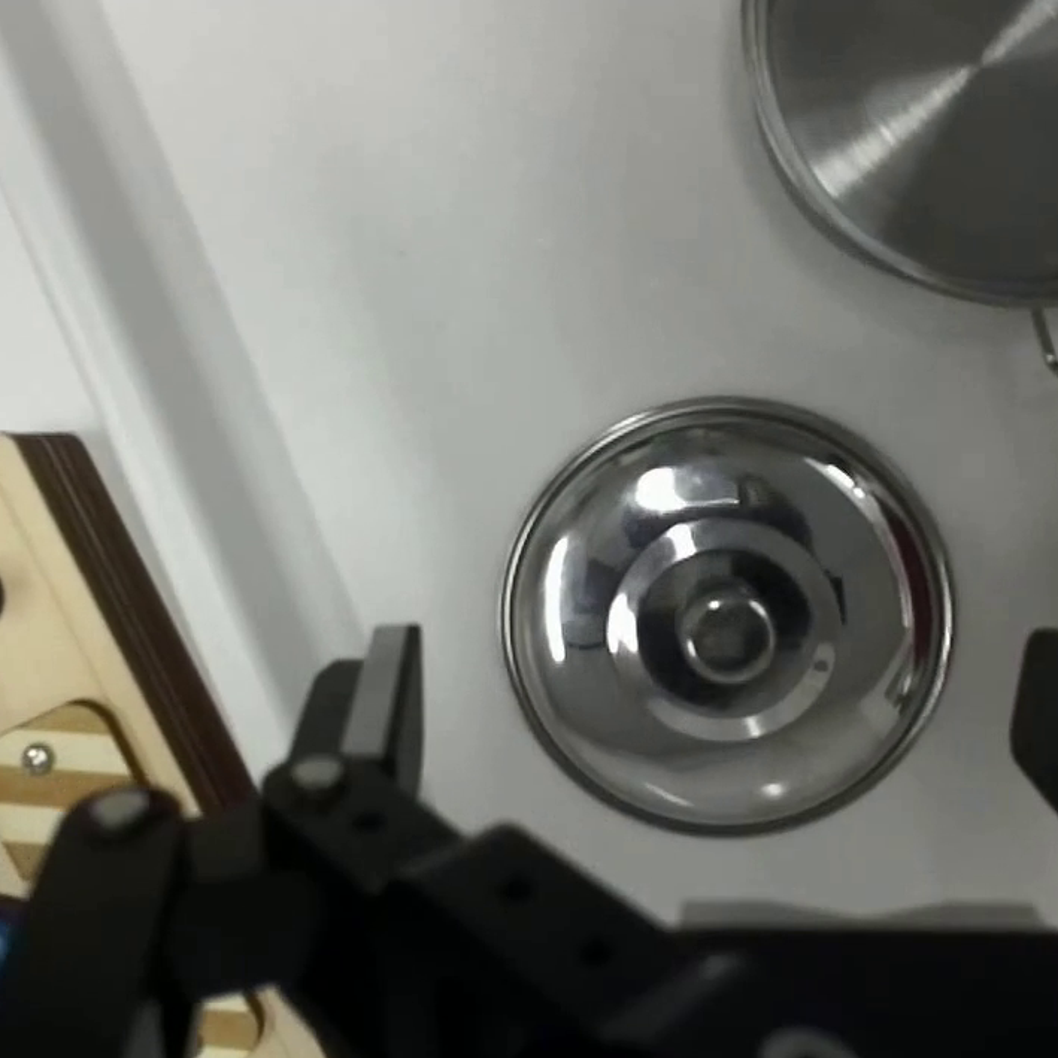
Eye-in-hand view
Could a parallel gripper set to 21 centimetres close around the round silver metal lid?
Answer:
Yes.
Along the viewing direction, how far away is the round silver metal lid (centimeters)? No need to be exact. Spell it out.
Answer:
Twenty-three centimetres.
How far off is the silver pot @ (1040,151) from whoever took this picture (centimeters)? No need to be exact. Spell it out.
Answer:
Twenty-one centimetres.
